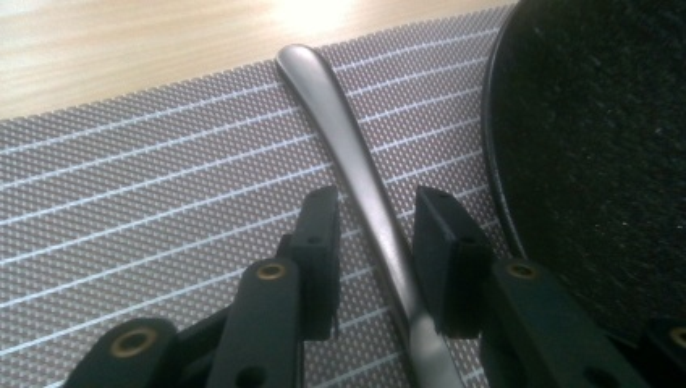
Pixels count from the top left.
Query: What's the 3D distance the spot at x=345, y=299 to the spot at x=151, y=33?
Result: 15 cm.
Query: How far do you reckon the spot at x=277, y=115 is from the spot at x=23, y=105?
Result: 11 cm.
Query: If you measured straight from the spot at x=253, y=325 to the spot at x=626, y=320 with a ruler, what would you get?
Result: 10 cm.
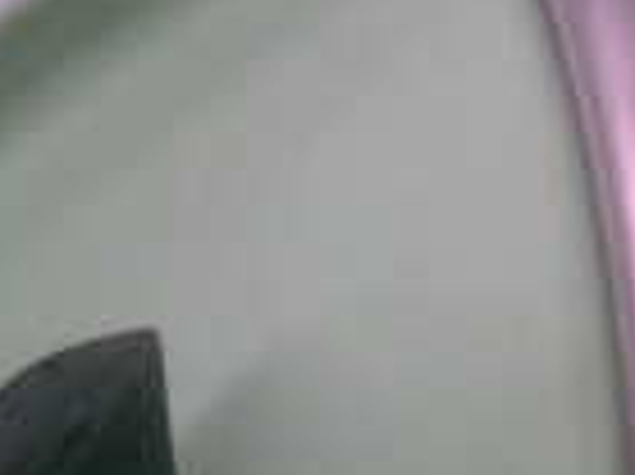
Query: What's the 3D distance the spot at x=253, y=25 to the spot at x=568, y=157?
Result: 4 cm.
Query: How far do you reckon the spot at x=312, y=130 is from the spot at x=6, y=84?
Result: 4 cm.
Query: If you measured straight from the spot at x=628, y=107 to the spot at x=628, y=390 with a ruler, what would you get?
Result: 4 cm.
